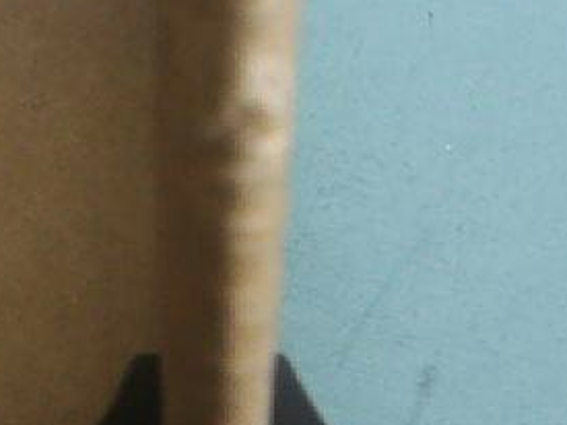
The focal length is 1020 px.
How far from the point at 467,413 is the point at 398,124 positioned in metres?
0.112

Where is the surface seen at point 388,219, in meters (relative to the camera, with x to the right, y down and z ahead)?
(0.040, 0.003, 0.398)

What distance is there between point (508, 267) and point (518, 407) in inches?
2.03

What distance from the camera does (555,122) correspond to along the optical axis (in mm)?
412

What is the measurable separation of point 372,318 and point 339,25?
0.118 meters

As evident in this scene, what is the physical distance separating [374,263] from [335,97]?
67 mm

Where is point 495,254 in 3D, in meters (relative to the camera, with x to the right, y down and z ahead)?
(0.080, 0.016, 0.399)

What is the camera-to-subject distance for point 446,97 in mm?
410

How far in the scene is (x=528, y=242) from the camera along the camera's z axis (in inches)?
15.79

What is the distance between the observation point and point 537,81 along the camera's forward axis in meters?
0.414

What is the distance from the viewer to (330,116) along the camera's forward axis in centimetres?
40.4

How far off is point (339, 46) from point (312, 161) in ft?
0.163

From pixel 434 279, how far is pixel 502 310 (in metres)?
0.027

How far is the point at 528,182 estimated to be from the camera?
406 millimetres

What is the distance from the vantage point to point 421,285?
0.394 metres

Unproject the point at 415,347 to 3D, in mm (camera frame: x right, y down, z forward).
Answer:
(49, 50, 389)

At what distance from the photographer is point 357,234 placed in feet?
1.298

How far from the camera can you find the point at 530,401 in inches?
15.30
